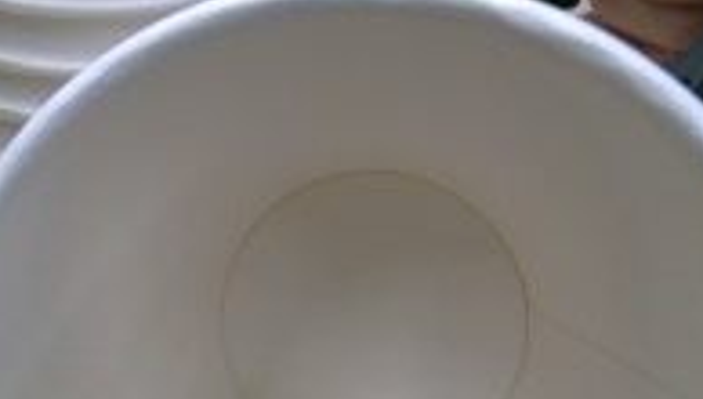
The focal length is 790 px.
the spot at pixel (x=664, y=230) depth (centimeters) ... 8
which farther the spot at pixel (x=378, y=248) vs the spot at pixel (x=625, y=197) ... spot at pixel (x=378, y=248)
the spot at pixel (x=505, y=364) distance to camera (centimeters) ... 10
estimated depth of the spot at pixel (x=114, y=161) (centimeters) ... 8
